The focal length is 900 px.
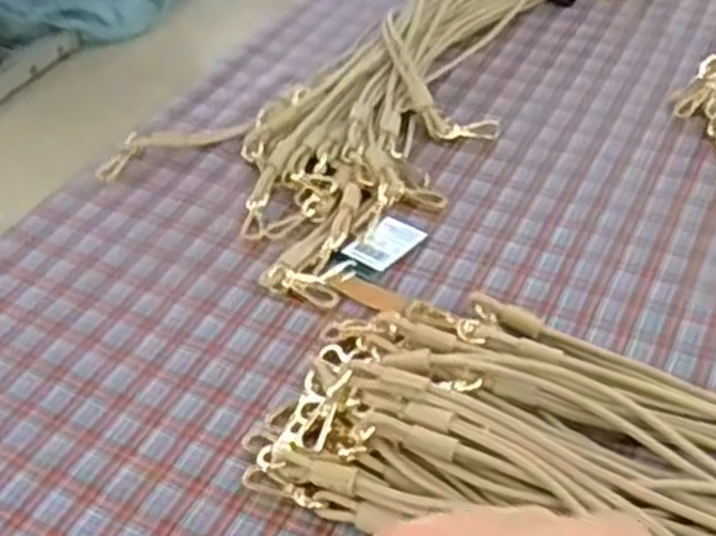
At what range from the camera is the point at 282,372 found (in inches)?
17.34

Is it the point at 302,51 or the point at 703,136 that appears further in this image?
the point at 302,51

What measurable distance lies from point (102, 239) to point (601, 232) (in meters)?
0.287

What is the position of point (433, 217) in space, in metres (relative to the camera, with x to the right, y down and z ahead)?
(0.044, -0.029, 0.522)

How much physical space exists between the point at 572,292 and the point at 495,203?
0.086 meters

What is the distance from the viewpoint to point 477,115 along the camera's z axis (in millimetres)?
603

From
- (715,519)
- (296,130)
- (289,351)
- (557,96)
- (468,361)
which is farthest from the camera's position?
(557,96)

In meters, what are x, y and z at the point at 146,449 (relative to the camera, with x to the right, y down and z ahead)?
(-0.097, 0.083, 0.410)

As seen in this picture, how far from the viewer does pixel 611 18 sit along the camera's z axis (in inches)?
27.42

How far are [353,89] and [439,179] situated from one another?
0.292ft

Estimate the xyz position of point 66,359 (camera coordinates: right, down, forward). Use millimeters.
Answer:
(-148, 46, 459)

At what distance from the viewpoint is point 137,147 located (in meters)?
0.584

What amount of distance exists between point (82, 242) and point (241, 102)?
16.3 cm

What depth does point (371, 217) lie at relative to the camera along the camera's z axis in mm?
516

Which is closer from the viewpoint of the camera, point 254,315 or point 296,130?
point 254,315

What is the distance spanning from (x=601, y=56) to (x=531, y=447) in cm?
39.5

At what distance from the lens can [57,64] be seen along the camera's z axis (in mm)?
2294

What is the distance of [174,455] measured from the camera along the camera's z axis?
16.03 inches

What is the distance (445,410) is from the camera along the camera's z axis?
368 millimetres

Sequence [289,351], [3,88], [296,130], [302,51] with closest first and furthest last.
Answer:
[289,351]
[296,130]
[302,51]
[3,88]

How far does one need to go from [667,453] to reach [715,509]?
0.112 feet

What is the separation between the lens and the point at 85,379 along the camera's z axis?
446 mm

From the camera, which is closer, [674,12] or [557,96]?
[557,96]
